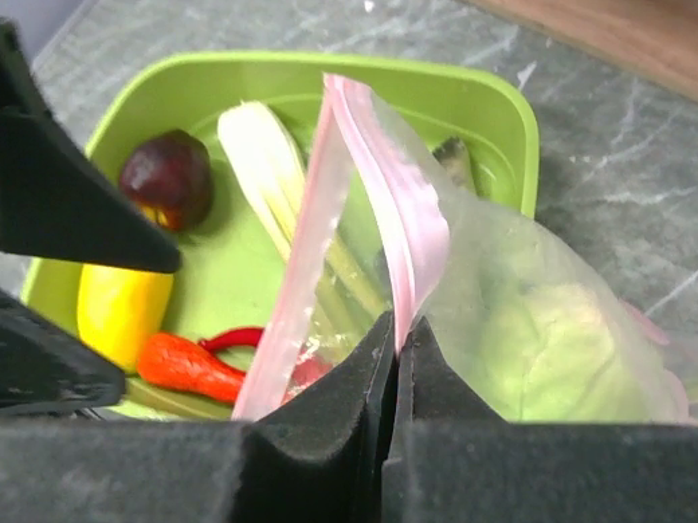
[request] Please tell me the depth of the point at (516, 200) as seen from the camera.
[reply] Roughly 40.0 centimetres.
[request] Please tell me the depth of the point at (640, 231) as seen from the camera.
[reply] Roughly 39.2 centimetres.
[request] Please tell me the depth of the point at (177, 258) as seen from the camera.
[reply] Roughly 28.5 centimetres.
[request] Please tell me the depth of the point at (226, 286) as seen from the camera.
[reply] Roughly 49.3 centimetres.
